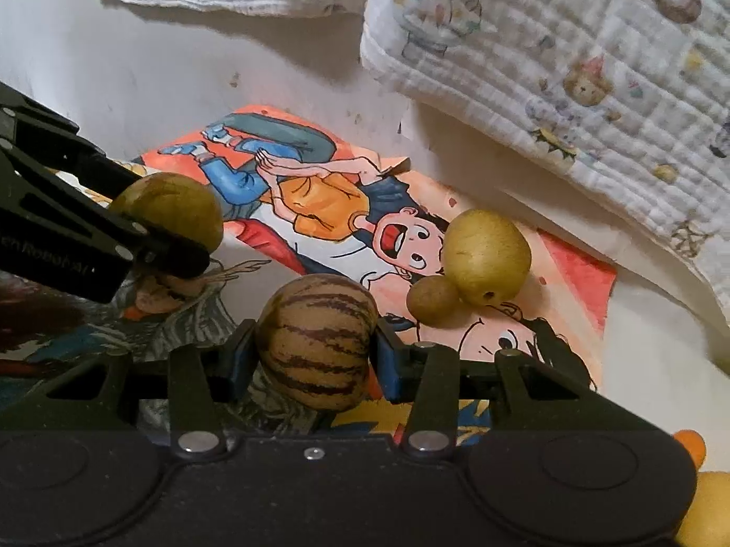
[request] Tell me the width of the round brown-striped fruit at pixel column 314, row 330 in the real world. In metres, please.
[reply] I'd put it at 0.038 metres.
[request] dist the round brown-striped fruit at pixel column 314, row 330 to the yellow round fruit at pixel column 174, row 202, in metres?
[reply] About 0.095 metres.
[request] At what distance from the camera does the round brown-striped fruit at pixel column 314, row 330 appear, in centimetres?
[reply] The camera is 11.8 centimetres from the round brown-striped fruit at pixel column 314, row 330.
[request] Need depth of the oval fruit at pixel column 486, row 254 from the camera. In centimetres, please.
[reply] Around 20.6 centimetres.
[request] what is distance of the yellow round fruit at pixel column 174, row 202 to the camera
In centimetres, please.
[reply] Close to 17.3 centimetres.
